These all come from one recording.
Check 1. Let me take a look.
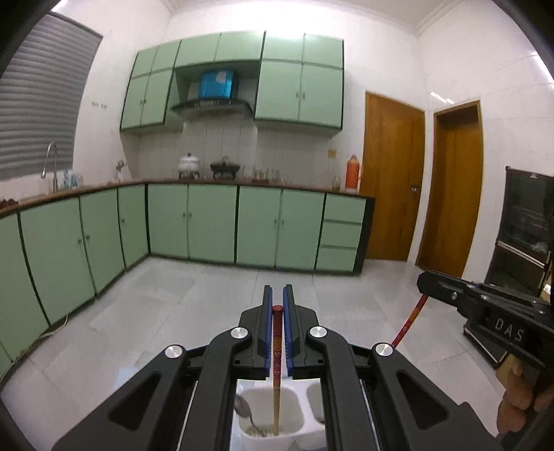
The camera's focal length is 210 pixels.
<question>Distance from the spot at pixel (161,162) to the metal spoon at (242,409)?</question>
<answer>2.63 meters.</answer>
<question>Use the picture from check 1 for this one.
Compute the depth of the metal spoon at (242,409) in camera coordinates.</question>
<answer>0.17 meters.</answer>
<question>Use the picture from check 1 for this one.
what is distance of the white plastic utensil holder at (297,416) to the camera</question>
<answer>0.17 meters.</answer>
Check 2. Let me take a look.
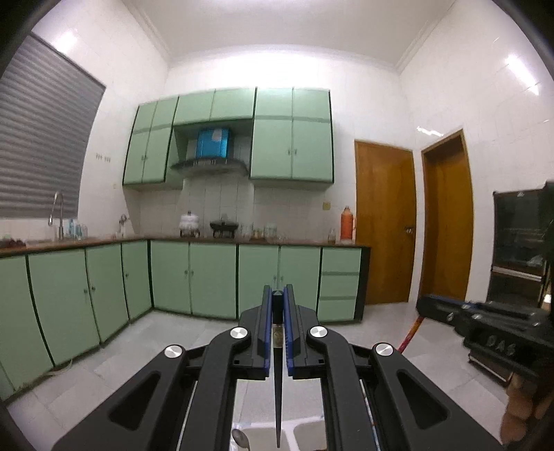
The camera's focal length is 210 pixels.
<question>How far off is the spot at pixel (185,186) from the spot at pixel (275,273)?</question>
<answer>1.52 meters.</answer>
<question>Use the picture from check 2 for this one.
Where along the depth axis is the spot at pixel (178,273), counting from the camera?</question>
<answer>1.86 meters.</answer>
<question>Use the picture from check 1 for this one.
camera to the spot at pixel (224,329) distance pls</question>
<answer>1.14 meters.</answer>
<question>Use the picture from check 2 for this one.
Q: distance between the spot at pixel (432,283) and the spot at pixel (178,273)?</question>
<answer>3.03 meters.</answer>
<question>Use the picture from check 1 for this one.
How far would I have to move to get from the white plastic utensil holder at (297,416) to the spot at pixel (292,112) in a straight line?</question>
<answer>1.94 meters.</answer>
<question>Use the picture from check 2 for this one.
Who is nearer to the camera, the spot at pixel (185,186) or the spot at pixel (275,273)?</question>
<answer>The spot at pixel (275,273).</answer>
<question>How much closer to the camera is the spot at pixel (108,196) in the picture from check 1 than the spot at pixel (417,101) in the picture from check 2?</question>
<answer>0.84 meters.</answer>
